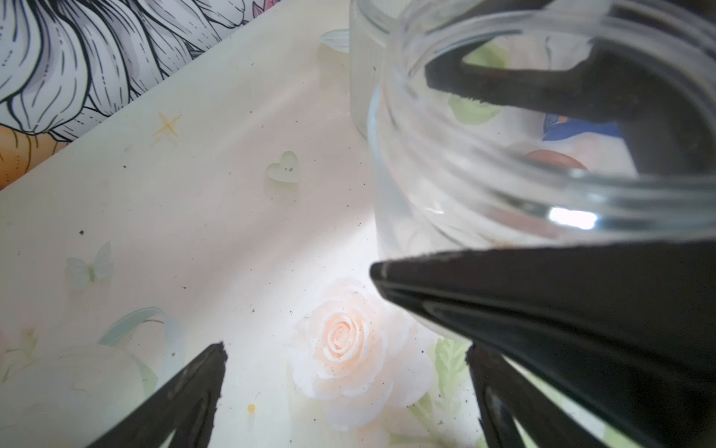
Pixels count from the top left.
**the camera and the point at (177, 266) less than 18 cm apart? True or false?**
false

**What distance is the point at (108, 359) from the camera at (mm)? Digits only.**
213

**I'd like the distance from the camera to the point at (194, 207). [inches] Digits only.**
10

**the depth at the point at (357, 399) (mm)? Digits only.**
205

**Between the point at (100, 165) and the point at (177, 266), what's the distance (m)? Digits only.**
0.13

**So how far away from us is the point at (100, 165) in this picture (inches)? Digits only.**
10

